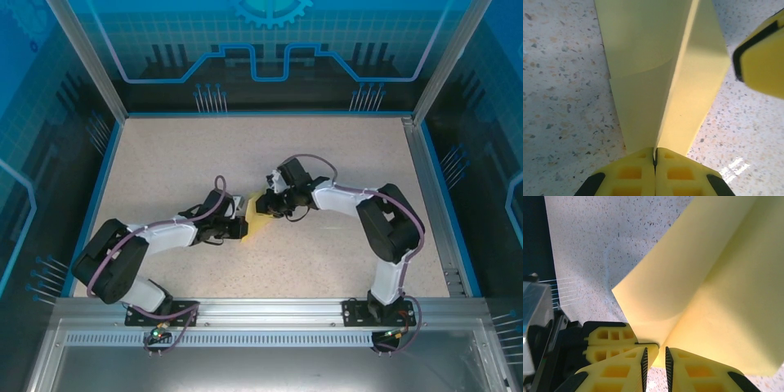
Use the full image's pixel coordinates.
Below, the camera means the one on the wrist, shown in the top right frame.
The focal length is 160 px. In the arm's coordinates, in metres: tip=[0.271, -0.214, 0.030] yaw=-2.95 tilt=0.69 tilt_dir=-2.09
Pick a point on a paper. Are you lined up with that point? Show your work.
Paper: at (645, 61)
Going straight down, the gripper lands at: (645, 149)
Gap right in the picture ≈ 0.000 m
Gap up in the picture ≈ 0.059 m
Picture right, in the arm's axes = (cos(yaw), sin(yaw)) = (cos(-2.95), sin(-2.95)) = (-0.982, -0.190)
Picture up, in the arm's axes = (-sin(yaw), cos(yaw)) = (0.190, -0.982)
Move = gap right × picture right + gap up × picture up = 0.000 × (-0.982, -0.190) + 0.059 × (0.190, -0.982) = (0.011, -0.058) m
New position = tip + move = (0.271, -0.214) + (0.011, -0.058) = (0.282, -0.272) m
Distance to move = √(0.011² + (-0.058)²) = 0.059 m
Lined up (within 0.02 m)? 0.059 ≥ 0.02, so no
